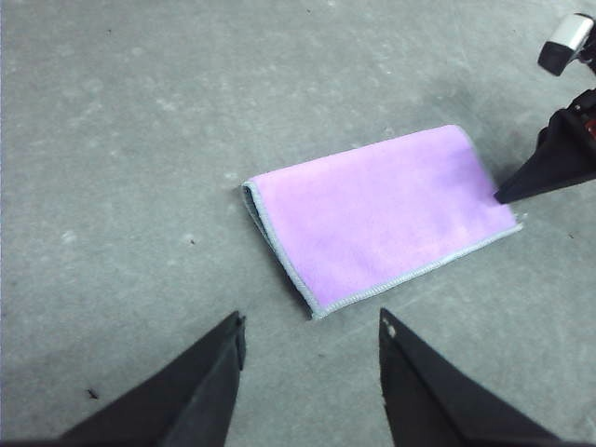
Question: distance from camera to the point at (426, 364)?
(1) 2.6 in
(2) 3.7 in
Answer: 2

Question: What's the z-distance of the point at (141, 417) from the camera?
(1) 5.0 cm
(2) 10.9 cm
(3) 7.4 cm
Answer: 3

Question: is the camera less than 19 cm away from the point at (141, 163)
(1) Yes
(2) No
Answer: 2

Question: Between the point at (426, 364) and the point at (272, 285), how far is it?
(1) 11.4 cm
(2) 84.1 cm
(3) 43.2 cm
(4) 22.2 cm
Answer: 4

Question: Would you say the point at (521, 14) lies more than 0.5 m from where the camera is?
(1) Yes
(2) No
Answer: 1

